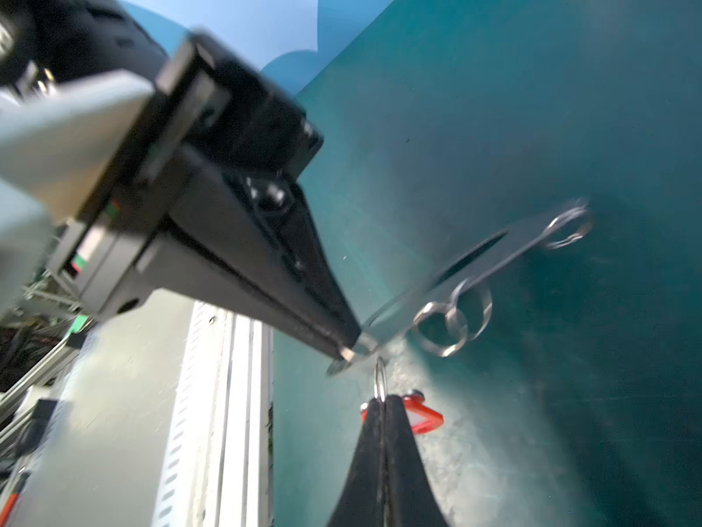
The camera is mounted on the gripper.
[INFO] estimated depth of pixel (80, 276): 11 centimeters
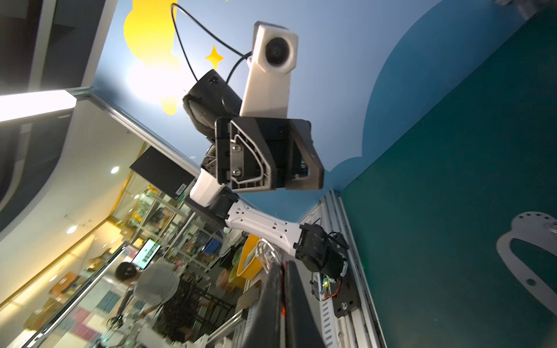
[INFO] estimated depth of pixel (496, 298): 27 centimeters
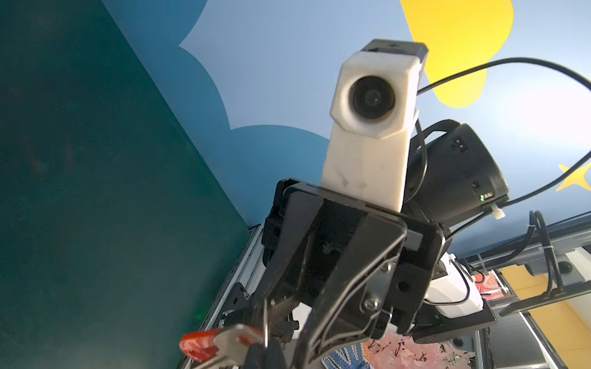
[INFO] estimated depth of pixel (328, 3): 56 centimeters
